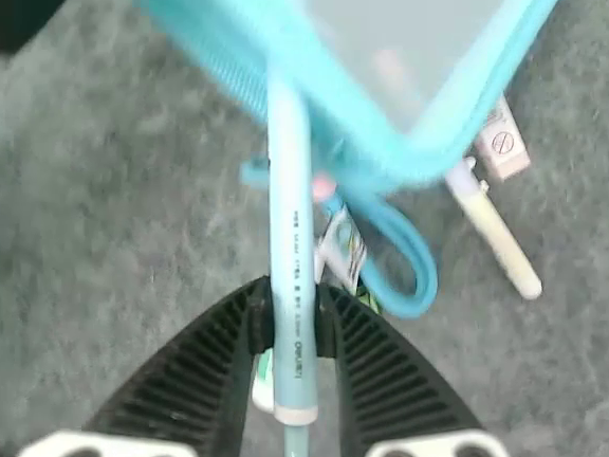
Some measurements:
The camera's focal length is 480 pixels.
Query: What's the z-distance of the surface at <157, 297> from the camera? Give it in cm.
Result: About 24.1 centimetres from the camera.
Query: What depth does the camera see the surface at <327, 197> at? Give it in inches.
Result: Looks like 8.9 inches.
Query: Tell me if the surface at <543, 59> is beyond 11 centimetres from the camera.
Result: Yep
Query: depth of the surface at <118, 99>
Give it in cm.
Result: About 22.2 centimetres from the camera.
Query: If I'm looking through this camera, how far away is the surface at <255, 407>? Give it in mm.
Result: About 252 millimetres.
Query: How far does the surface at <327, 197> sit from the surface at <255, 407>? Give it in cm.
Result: The distance is about 11.7 centimetres.
